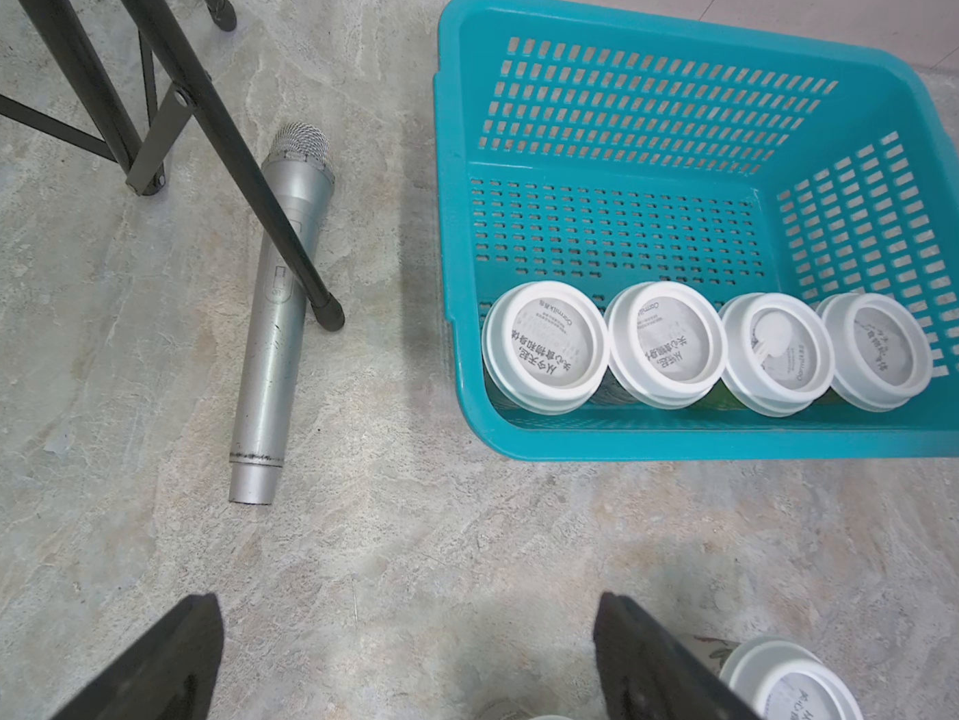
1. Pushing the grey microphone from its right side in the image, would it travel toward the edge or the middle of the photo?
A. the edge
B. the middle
A. the edge
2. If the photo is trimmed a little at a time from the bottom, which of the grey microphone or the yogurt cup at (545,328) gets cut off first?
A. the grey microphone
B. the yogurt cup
B. the yogurt cup
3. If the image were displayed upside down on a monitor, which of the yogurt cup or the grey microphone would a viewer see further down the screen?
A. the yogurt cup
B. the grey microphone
B. the grey microphone
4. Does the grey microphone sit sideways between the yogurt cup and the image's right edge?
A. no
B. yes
A. no
